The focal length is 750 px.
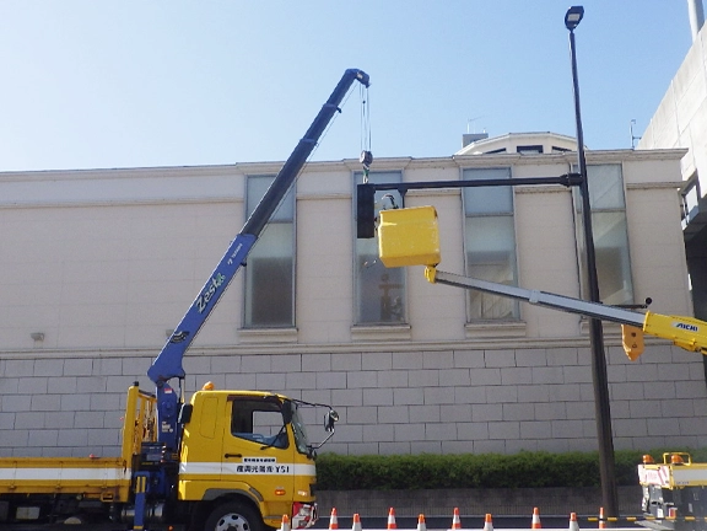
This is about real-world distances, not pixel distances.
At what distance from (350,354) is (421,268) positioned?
3190 millimetres

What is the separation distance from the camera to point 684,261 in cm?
2135

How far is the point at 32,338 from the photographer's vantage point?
71.1 feet

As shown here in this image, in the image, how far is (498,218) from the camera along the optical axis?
22.0 meters

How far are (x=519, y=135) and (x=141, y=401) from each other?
38896 millimetres

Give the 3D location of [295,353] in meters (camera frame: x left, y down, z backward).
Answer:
(1.64, 2.47, -21.15)

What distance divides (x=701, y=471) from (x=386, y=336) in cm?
1074

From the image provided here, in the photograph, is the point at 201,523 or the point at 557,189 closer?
the point at 201,523

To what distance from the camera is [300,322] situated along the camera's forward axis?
2143 cm

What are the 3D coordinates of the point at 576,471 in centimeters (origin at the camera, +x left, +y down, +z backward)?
(-555, 512, -1855)

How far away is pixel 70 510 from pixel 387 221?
265 inches

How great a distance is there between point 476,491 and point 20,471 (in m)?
11.1

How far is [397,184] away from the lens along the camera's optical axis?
12.3 meters

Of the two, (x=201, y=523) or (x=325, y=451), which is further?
(x=325, y=451)

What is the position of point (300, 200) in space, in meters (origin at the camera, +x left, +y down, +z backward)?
(1.59, -1.92, -22.34)

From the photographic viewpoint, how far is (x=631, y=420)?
66.2ft

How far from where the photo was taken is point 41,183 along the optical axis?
2283 cm

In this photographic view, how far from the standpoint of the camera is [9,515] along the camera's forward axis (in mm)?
11838

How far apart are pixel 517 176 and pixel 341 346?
7.16 metres

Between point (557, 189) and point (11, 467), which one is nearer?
point (11, 467)

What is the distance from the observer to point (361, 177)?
22.4 metres
